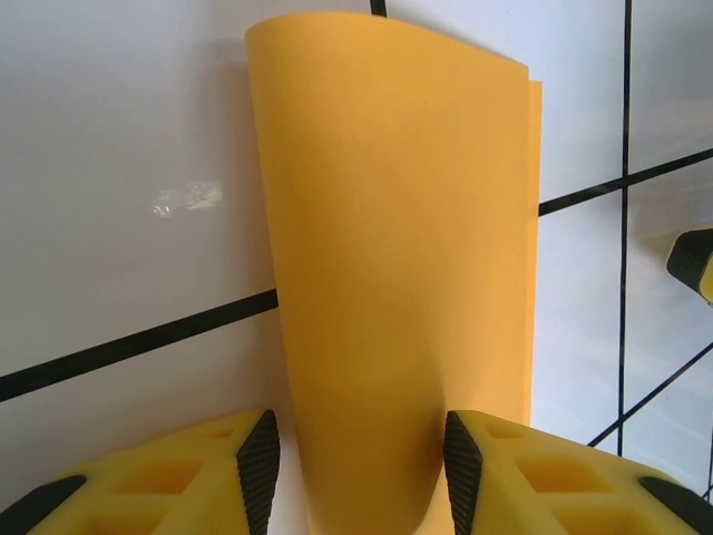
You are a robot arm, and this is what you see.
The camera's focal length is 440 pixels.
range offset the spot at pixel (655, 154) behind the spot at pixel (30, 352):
0.094 m
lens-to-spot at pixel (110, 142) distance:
0.071 m
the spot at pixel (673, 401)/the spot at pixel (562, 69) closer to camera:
The spot at pixel (562, 69)
